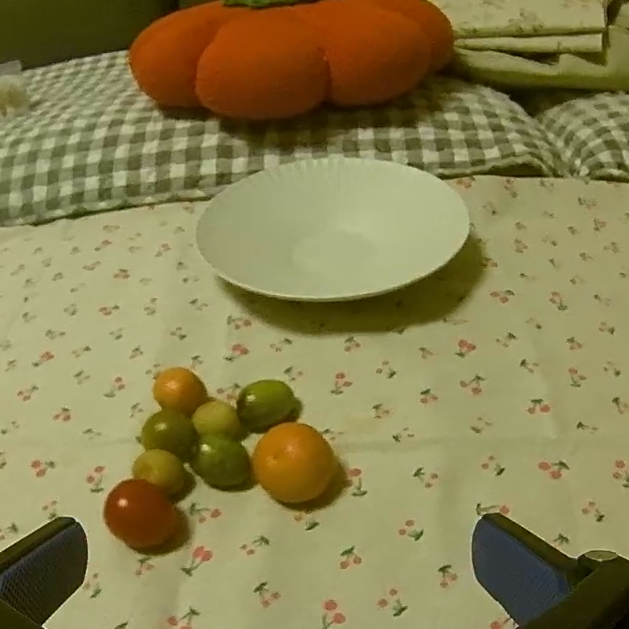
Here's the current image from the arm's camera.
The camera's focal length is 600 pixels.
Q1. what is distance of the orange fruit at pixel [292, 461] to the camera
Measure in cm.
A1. Approximately 29.7 centimeters

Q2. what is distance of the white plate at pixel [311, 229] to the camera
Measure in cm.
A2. Approximately 49.5 centimeters

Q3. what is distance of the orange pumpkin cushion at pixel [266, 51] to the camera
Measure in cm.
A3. Approximately 50.1 centimeters

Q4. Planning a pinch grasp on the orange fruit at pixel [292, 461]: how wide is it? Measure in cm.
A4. Approximately 4.2 centimeters

